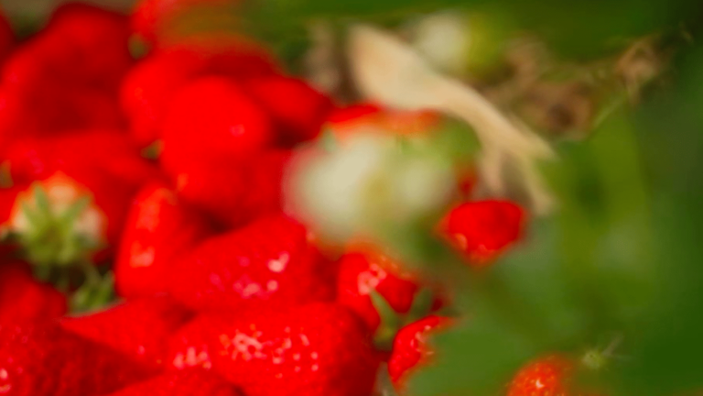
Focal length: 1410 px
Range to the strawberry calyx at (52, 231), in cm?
approximately 40.0 cm

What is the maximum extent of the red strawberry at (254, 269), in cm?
approximately 4.0 cm

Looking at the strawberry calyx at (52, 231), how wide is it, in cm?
approximately 2.4 cm

